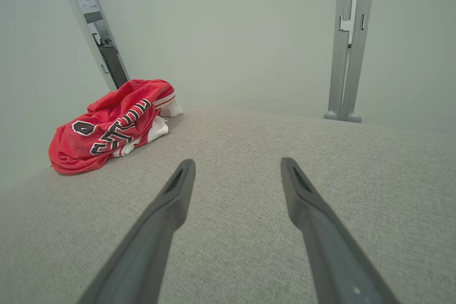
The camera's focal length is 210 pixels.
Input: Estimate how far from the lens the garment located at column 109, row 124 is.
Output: 0.343 metres
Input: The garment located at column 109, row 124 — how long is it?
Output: 0.251 metres
